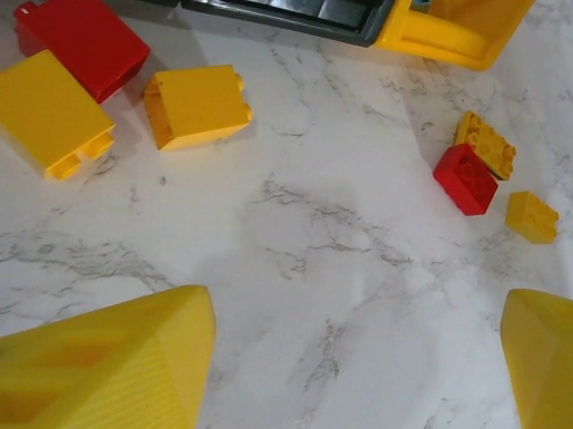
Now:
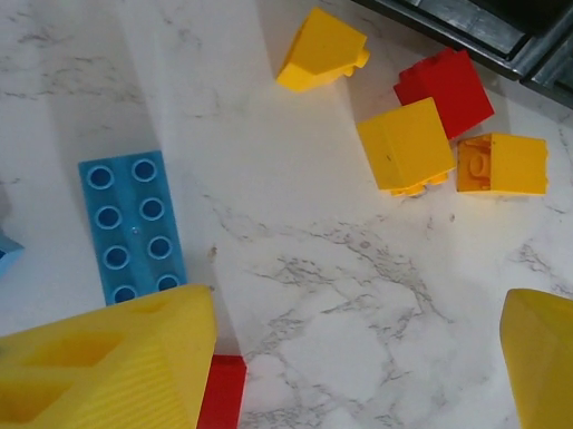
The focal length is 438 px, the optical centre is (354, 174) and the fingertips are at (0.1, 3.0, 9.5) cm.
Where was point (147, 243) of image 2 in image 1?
out of view
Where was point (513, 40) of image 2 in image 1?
out of view
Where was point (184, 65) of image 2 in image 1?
out of view
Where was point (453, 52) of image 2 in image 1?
out of view
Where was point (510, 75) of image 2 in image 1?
[163, 0]
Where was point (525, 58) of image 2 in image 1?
out of view
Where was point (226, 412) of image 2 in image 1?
out of view
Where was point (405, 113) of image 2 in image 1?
[8, 77]
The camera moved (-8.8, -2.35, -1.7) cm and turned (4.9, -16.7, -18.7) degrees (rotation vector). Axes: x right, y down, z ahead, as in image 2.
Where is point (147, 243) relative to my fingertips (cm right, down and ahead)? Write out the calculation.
Same point in image 1: out of view, so can't triangulate
Depth ~ 17.8 cm
Right of the camera = (x - centre x) * depth / focal length = (147 - 354) * 17.8 / 438 = -8.4 cm
Down from the camera = (y - centre y) * depth / focal length = (243 - 174) * 17.8 / 438 = 2.8 cm
Offset = (right, down, depth) - fingertips = (-8.4, 2.8, 17.8) - (0.1, 3.0, 9.5) = (-8.5, -0.2, 8.3) cm
Would the fingertips close on that exact spot? no
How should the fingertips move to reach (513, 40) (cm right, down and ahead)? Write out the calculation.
Same point in image 1: out of view, so can't triangulate
Depth ~ 23.3 cm
Right of the camera = (x - centre x) * depth / focal length = (513 - 354) * 23.3 / 438 = 8.5 cm
Down from the camera = (y - centre y) * depth / focal length = (40 - 174) * 23.3 / 438 = -7.1 cm
Offset = (right, down, depth) - fingertips = (8.5, -7.1, 23.3) - (0.1, 3.0, 9.5) = (8.4, -10.1, 13.8) cm
Would the fingertips close on that exact spot? no
